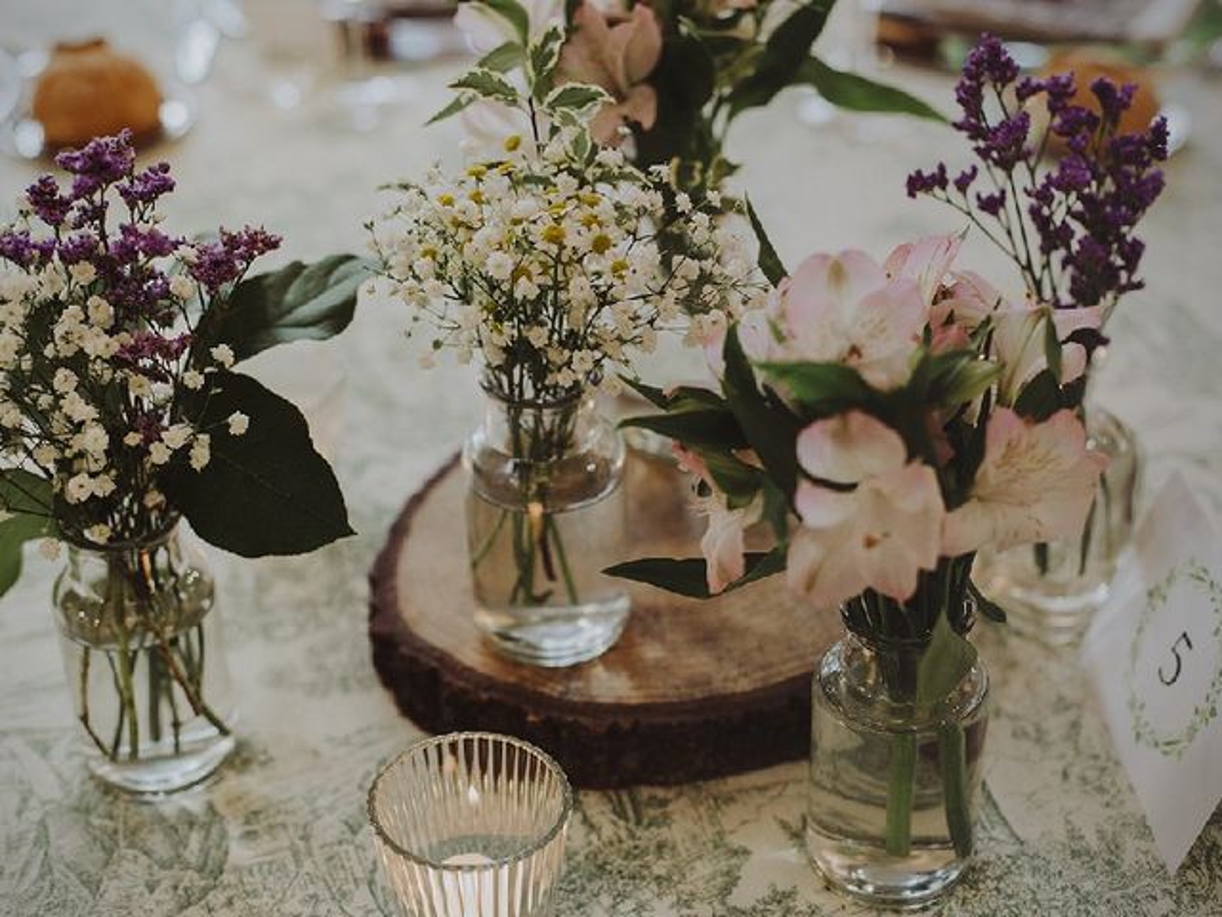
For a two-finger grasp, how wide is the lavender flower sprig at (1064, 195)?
around 4.5 inches

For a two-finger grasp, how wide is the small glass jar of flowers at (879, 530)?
around 6.5 inches

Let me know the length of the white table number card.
around 6.2 inches

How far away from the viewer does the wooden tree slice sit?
around 40.2 inches

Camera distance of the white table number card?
around 39.5 inches

